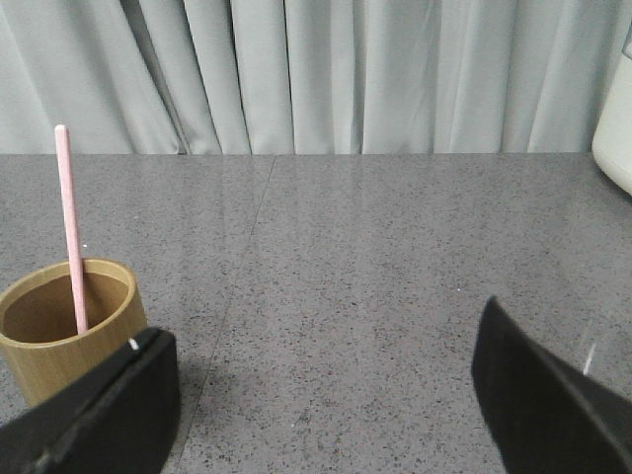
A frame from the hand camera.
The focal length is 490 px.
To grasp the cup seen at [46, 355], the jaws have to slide left.
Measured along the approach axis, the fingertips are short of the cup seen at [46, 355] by 0.123 m.
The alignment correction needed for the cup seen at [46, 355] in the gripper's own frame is 0.147 m left and 0.087 m down.
